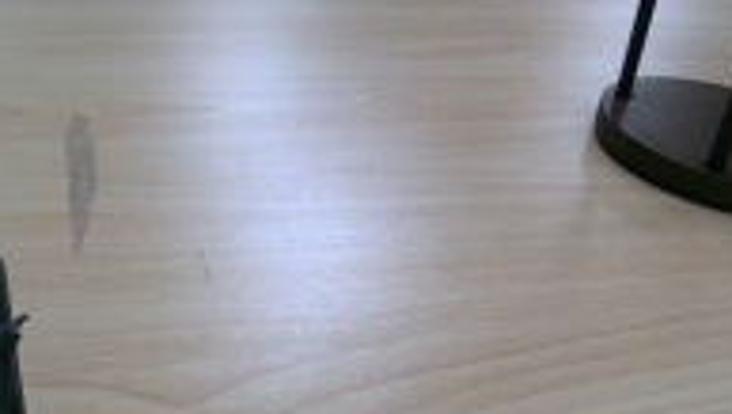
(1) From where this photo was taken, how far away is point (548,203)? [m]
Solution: Approx. 0.296 m.
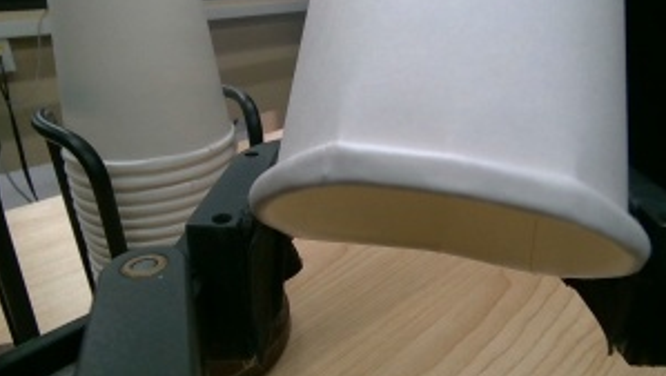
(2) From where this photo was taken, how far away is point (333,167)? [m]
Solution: Approx. 0.061 m.
